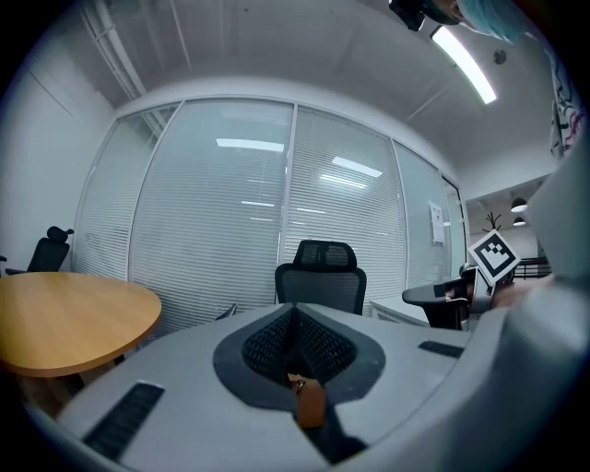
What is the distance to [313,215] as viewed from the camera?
0.901m

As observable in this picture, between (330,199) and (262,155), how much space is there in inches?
22.54

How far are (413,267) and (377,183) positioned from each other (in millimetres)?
833

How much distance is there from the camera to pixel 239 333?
0.210ft

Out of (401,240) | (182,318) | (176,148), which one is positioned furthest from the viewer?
(401,240)

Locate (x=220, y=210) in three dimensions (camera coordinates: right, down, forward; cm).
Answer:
(-45.3, -15.7, 79.4)

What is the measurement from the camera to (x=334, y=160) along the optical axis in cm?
99.3

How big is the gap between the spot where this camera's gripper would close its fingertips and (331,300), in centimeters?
70.5

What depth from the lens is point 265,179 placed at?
0.869 m

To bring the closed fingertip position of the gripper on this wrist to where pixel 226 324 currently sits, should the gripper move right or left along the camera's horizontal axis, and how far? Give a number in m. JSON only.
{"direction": "left", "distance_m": 0.049}

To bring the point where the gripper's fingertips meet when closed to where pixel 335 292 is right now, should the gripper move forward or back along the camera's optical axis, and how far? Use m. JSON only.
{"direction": "forward", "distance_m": 0.618}

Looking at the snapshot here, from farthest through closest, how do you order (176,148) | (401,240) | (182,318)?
(401,240) > (176,148) > (182,318)

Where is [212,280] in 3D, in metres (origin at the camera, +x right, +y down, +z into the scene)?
(-0.487, 0.267, 0.740)

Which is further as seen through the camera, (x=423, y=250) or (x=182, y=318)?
(x=423, y=250)

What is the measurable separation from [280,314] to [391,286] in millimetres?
1228

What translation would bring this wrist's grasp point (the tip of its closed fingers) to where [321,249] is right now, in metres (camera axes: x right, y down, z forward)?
(0.144, 0.023, 0.668)

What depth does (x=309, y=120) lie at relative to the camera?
1011mm

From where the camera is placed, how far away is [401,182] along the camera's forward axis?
1.121m

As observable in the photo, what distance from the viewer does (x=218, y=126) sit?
0.842 meters

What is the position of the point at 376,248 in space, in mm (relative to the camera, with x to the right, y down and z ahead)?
(626, 95, 969)

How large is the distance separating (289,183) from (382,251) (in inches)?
33.72

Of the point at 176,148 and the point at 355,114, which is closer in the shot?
the point at 176,148

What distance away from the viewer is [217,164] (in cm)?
81.4

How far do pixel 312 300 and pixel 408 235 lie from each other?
107.2cm

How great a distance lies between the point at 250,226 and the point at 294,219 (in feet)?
0.908

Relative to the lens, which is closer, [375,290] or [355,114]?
[375,290]

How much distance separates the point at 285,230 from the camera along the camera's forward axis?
2.797 feet
